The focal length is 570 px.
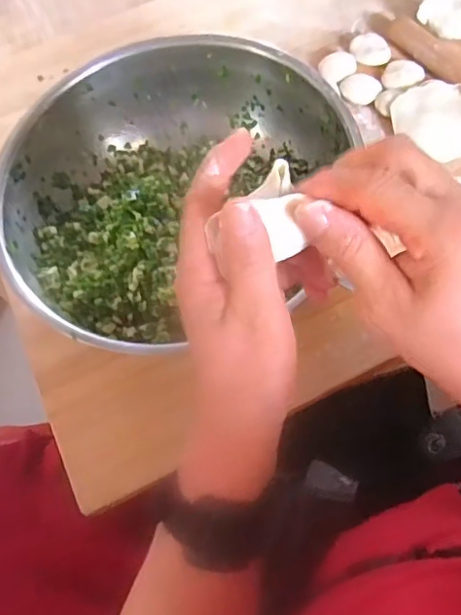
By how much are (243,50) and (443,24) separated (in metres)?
0.221

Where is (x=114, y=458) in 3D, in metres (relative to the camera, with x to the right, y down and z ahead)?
(-0.089, 0.117, 0.452)

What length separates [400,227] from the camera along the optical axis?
22.4 cm

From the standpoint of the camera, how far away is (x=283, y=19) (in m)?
0.624

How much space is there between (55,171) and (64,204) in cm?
2.9

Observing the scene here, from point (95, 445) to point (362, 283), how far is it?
0.287 metres

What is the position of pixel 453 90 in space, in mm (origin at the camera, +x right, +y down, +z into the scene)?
(214, -209, 523)

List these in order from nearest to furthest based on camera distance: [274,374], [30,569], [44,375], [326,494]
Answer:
[274,374] → [326,494] → [44,375] → [30,569]

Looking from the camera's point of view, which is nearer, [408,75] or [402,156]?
[402,156]

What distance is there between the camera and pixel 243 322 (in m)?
0.262

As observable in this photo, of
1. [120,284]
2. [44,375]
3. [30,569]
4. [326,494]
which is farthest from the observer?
[30,569]

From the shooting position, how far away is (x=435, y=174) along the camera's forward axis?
0.792 feet

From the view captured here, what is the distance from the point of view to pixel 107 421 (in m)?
0.459

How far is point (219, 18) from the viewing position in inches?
25.16

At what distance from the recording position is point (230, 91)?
0.527 meters

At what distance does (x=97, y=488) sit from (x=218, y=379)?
0.733 ft

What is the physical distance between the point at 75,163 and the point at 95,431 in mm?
237

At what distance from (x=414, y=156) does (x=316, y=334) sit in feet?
0.403

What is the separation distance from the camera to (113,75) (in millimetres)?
512

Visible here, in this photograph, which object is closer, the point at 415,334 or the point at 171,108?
the point at 415,334

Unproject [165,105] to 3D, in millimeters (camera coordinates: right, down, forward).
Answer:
(-59, -189, 534)

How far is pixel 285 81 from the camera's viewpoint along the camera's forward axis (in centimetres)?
51.4

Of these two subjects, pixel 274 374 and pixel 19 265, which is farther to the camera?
pixel 19 265
